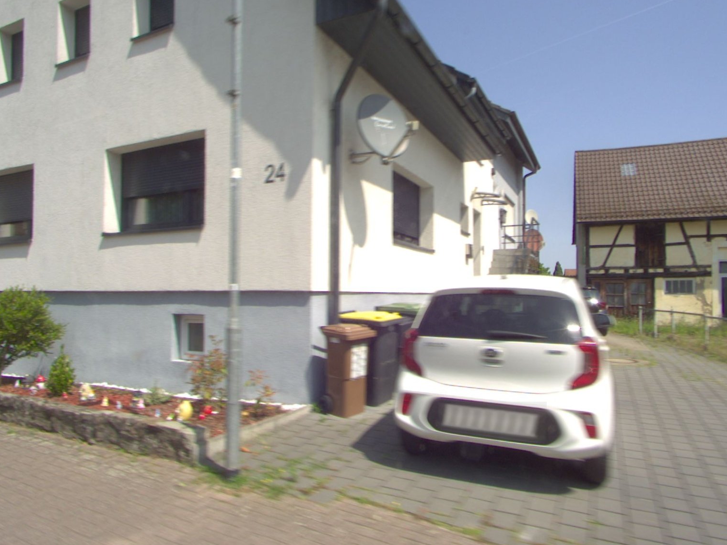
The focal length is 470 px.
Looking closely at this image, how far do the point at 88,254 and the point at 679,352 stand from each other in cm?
1196

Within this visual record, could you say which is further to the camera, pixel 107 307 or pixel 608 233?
pixel 608 233

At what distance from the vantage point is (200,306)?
608 cm

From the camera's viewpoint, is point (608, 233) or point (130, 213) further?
point (608, 233)

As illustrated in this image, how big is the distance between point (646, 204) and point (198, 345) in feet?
67.6

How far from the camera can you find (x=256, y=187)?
5.69 meters

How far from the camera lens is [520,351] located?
3237mm

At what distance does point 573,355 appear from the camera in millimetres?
3142

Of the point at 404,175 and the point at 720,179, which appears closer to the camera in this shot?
the point at 404,175

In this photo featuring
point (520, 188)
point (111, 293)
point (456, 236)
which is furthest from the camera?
point (520, 188)

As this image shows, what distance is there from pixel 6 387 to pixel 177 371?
2373 mm

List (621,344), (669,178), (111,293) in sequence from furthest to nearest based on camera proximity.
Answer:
(669,178), (621,344), (111,293)

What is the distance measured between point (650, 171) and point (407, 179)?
19065 mm

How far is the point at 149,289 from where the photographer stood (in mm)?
6519

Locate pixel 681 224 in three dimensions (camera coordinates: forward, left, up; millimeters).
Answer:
(19576, -13425, 1938)

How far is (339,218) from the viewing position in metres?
5.54

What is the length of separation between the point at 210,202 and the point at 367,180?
2.07 metres

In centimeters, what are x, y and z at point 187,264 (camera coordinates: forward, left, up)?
(619, 229, 10)

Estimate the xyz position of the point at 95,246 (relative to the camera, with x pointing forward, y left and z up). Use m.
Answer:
(7.09, 3.96, 0.37)

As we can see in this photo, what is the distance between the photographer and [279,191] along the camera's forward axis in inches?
219

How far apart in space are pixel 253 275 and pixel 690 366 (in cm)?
777

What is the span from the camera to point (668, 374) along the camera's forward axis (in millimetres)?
7451

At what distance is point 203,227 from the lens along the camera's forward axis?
6.03m
